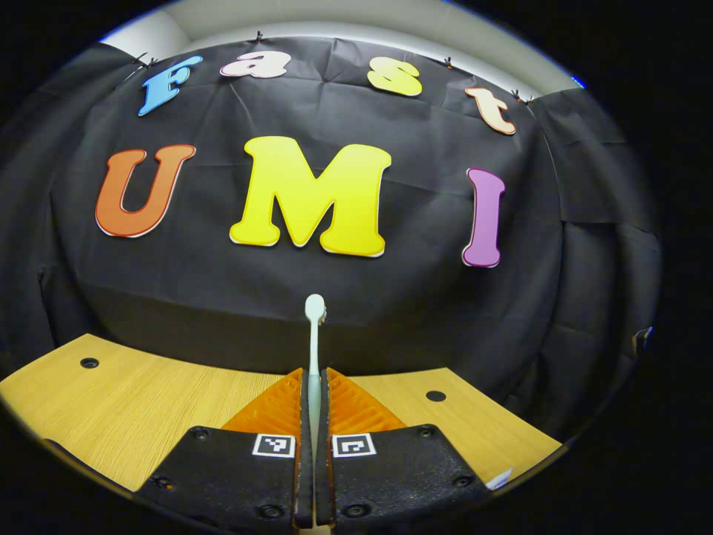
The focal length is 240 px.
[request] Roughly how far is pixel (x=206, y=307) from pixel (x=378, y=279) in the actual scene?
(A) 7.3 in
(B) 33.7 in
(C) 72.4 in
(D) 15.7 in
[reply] D
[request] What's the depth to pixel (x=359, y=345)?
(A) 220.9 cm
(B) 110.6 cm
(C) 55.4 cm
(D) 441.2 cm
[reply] C
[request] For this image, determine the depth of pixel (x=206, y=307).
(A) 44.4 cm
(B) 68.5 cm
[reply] A
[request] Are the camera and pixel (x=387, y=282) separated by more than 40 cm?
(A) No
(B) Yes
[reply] B
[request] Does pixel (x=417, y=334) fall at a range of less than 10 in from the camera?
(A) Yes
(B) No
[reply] B
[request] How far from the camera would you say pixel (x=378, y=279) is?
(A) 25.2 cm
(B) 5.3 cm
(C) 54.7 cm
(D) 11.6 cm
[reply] C
